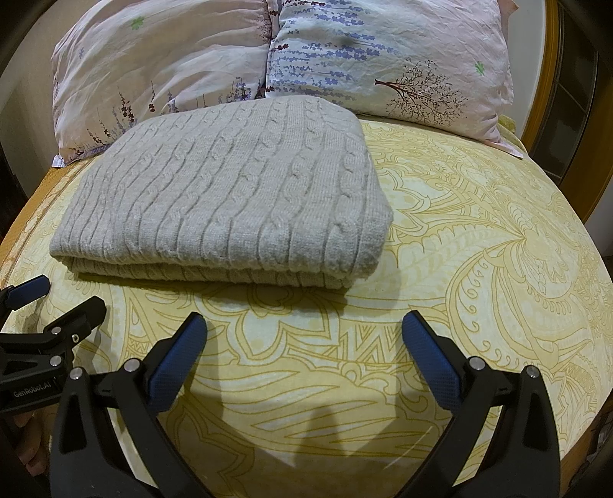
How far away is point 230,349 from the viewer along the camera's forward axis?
0.327 feet

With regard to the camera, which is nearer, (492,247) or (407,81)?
(492,247)

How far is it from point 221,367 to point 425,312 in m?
0.11

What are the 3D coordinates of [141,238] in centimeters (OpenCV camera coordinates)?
(-8.0, -0.5, 9.4)

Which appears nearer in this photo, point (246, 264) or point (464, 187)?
point (246, 264)

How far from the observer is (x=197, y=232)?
0.301ft

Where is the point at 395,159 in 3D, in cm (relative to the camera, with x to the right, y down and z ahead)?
(9.2, -9.1, 21.6)

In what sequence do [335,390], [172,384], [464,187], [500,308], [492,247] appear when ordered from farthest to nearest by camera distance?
[464,187] > [492,247] > [500,308] > [335,390] > [172,384]

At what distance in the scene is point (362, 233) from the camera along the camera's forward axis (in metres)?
0.09

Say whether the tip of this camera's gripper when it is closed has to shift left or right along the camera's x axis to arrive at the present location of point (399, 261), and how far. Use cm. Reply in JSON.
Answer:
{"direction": "right", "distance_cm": 5.6}

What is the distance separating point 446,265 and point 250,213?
0.12 metres

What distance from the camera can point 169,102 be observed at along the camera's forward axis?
0.26m

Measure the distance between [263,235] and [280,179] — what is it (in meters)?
0.03

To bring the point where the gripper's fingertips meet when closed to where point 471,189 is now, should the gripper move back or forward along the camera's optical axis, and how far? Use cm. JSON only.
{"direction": "forward", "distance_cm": 6.3}

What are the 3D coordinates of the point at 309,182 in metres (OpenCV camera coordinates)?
(0.002, -0.031, 0.106)

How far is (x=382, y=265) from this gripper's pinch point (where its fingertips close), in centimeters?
5.2

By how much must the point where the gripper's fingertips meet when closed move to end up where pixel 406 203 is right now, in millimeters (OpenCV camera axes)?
(78, -73, 42)

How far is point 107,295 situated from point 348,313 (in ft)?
0.50

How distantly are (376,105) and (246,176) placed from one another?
0.26 m

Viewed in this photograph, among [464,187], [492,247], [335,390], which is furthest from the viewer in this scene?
[464,187]

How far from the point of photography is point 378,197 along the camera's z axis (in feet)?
0.32

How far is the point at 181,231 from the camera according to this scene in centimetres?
9.2

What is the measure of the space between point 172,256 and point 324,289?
77mm

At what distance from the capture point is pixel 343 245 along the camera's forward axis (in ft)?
0.29

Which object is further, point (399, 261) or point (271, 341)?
point (399, 261)

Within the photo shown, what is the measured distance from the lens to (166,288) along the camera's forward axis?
119 millimetres

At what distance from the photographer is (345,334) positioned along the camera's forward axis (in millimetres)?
106
